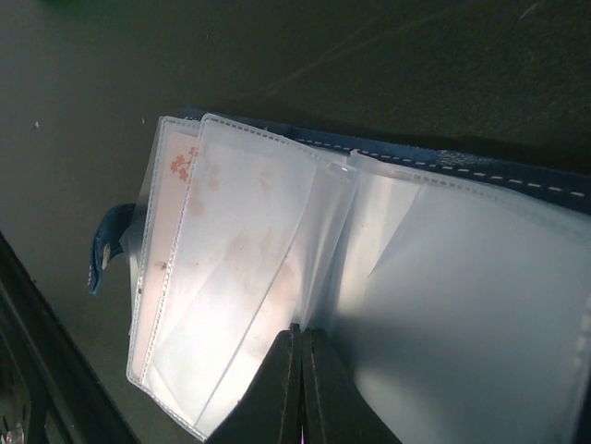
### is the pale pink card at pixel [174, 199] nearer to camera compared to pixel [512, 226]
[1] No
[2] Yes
[1] No

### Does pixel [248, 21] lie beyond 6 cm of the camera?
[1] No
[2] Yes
[2] Yes

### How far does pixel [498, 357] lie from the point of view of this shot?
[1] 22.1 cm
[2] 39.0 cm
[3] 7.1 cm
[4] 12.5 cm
[3] 7.1 cm

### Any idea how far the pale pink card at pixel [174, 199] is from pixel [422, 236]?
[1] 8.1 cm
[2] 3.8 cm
[1] 8.1 cm

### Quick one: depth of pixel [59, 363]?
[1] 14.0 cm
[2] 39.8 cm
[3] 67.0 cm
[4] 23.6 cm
[4] 23.6 cm

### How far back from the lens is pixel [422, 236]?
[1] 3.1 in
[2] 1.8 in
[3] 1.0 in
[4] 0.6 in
[1] 3.1 in

